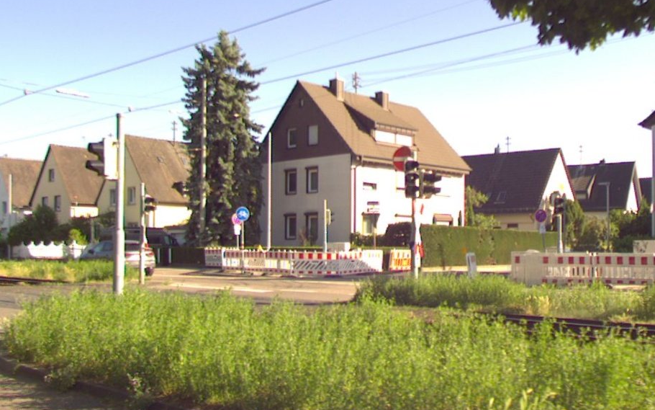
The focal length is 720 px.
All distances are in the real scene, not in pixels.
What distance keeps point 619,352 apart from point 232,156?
35655 mm

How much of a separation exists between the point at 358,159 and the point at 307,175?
4.28 meters

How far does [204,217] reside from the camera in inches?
1714

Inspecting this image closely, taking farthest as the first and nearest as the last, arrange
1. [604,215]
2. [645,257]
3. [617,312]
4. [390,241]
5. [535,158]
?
[604,215]
[535,158]
[390,241]
[645,257]
[617,312]

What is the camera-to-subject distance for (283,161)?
4672 centimetres

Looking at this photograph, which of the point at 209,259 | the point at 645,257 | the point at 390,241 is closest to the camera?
the point at 645,257

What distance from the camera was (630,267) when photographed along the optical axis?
21697 mm

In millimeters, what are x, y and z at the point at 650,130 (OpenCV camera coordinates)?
(13541, -3015, 29106)

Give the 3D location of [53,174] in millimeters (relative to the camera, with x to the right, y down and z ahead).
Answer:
(-26077, -2784, 71651)

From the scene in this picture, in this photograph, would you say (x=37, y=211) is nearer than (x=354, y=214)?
No

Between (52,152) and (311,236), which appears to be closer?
(311,236)

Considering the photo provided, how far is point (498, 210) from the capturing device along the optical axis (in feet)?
201

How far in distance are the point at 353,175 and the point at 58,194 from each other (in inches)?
1534

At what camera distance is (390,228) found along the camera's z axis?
4439 cm

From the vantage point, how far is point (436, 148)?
50.0m

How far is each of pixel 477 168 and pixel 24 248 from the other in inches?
1567

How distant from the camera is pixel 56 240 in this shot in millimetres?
62523

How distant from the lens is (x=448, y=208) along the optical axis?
48.7 meters

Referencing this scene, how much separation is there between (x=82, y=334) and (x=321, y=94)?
129ft

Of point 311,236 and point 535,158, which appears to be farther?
point 535,158

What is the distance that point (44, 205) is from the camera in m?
72.9

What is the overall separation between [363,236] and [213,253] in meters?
8.81

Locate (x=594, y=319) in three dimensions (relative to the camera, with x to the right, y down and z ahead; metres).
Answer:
(4.90, 2.04, 12.74)
